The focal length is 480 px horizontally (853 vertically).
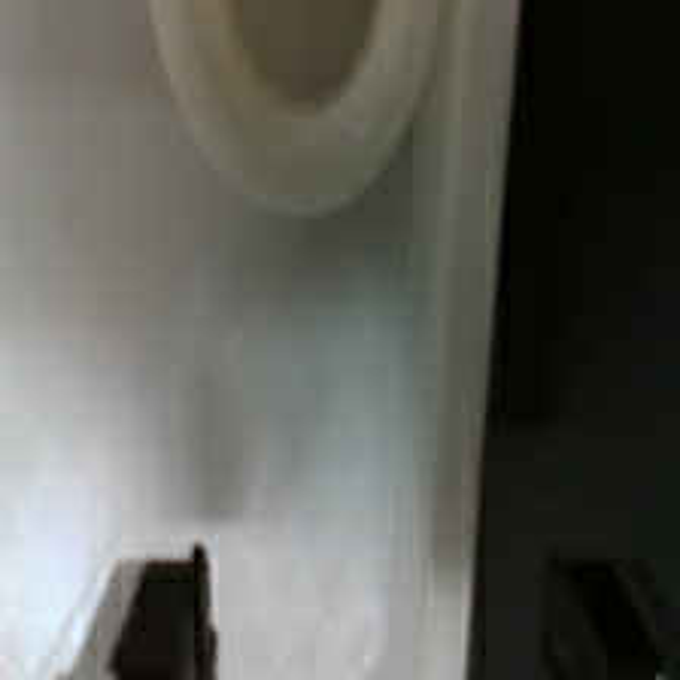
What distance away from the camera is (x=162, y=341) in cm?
10.9

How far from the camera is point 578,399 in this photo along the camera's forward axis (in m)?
0.120

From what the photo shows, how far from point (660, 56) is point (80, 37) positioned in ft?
0.405

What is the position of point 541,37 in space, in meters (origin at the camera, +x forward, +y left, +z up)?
(0.104, -0.043, 0.036)

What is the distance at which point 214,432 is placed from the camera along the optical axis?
0.113 metres

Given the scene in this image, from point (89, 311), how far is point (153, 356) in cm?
1.5

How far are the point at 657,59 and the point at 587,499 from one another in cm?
6.2

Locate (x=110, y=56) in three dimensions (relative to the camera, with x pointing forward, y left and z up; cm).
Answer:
(9.9, 4.8, 3.2)

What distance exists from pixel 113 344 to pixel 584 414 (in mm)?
114

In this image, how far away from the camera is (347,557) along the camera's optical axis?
121mm

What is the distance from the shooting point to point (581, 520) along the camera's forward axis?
127 mm

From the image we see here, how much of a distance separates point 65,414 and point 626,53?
134 mm

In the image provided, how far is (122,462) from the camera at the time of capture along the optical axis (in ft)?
0.373

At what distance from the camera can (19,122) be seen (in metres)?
0.100

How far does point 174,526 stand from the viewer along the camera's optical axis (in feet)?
0.384

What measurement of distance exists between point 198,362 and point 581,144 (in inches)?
3.60

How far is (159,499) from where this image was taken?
0.116 meters

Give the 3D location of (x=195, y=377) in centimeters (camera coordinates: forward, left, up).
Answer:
(11.1, 3.5, -0.6)
